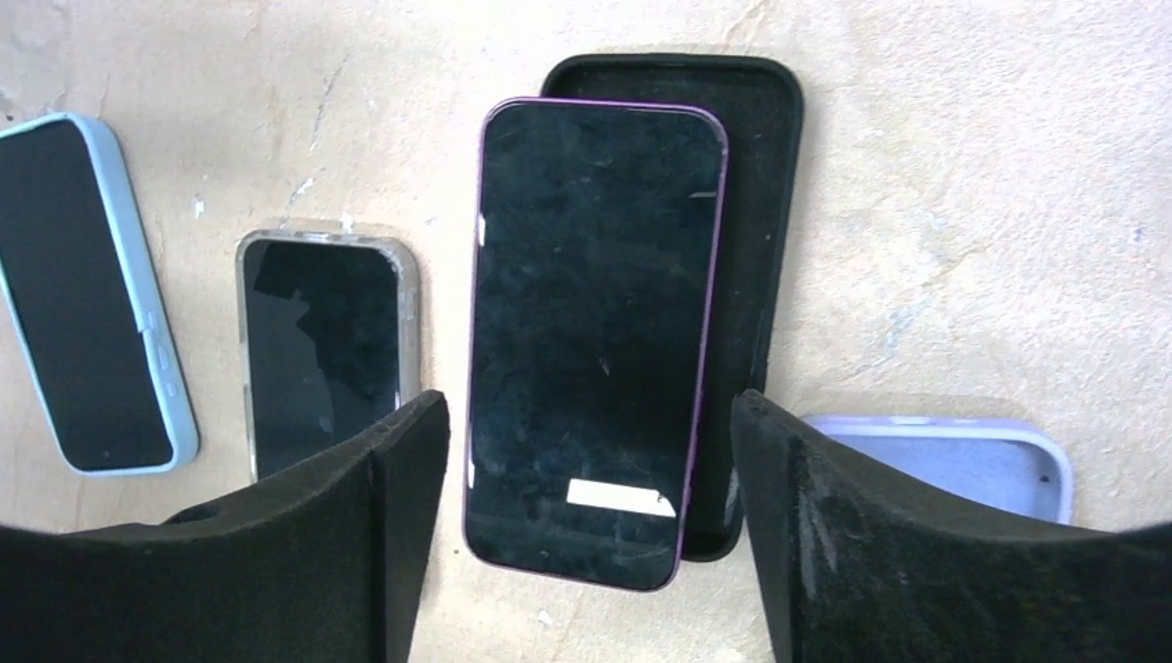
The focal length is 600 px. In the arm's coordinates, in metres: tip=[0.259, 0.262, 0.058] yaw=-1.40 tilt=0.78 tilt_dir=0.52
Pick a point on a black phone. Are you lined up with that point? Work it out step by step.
Black phone: at (600, 171)
Spot straight below the gripper: (625, 375)
Error right in the image ~ -0.008 m
Error up in the image ~ 0.059 m
Image right, in the arm's axes = (cos(yaw), sin(yaw)) = (cos(-1.40), sin(-1.40)) = (0.170, -0.985)
Image up, in the arm's axes = (-sin(yaw), cos(yaw)) = (0.985, 0.170)
Move = error right * image right + error up * image up = -0.008 * (0.170, -0.985) + 0.059 * (0.985, 0.170) = (0.057, 0.018) m
Target = tip + move = (0.259, 0.262) + (0.057, 0.018) = (0.316, 0.280) m
Length of the move = sqrt(0.057**2 + 0.018**2) = 0.060 m
Lined up (within 0.02 m)? 0.060 >= 0.02, so no
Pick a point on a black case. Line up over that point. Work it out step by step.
Black case: at (742, 89)
Spot straight below the gripper: (625, 375)
Error right in the image ~ 0.030 m
Error up in the image ~ 0.080 m
Image right, in the arm's axes = (cos(yaw), sin(yaw)) = (cos(-1.40), sin(-1.40)) = (0.170, -0.985)
Image up, in the arm's axes = (-sin(yaw), cos(yaw)) = (0.985, 0.170)
Move = error right * image right + error up * image up = 0.030 * (0.170, -0.985) + 0.080 * (0.985, 0.170) = (0.084, -0.016) m
Target = tip + move = (0.259, 0.262) + (0.084, -0.016) = (0.343, 0.246) m
Length of the move = sqrt(0.084**2 + (-0.016)**2) = 0.086 m
Lined up to begin with (within 0.02 m)? 0.086 >= 0.02, so no
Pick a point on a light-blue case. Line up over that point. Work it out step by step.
Light-blue case: at (104, 148)
Spot straight below the gripper: (625, 375)
Error right in the image ~ -0.216 m
Error up in the image ~ 0.077 m
Image right, in the arm's axes = (cos(yaw), sin(yaw)) = (cos(-1.40), sin(-1.40)) = (0.170, -0.985)
Image up, in the arm's axes = (-sin(yaw), cos(yaw)) = (0.985, 0.170)
Move = error right * image right + error up * image up = -0.216 * (0.170, -0.985) + 0.077 * (0.985, 0.170) = (0.039, 0.226) m
Target = tip + move = (0.259, 0.262) + (0.039, 0.226) = (0.298, 0.488) m
Length of the move = sqrt(0.039**2 + 0.226**2) = 0.229 m
Lined up to begin with (within 0.02 m)? 0.229 >= 0.02, so no
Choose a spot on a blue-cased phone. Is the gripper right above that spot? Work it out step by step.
Blue-cased phone: at (79, 286)
Spot straight below the gripper: (625, 375)
Error right in the image ~ -0.238 m
Error up in the image ~ 0.022 m
Image right, in the arm's axes = (cos(yaw), sin(yaw)) = (cos(-1.40), sin(-1.40)) = (0.170, -0.985)
Image up, in the arm's axes = (-sin(yaw), cos(yaw)) = (0.985, 0.170)
Move = error right * image right + error up * image up = -0.238 * (0.170, -0.985) + 0.022 * (0.985, 0.170) = (-0.019, 0.238) m
Target = tip + move = (0.259, 0.262) + (-0.019, 0.238) = (0.240, 0.500) m
Length of the move = sqrt((-0.019)**2 + 0.238**2) = 0.239 m
Lined up (within 0.02 m)? 0.239 >= 0.02, so no
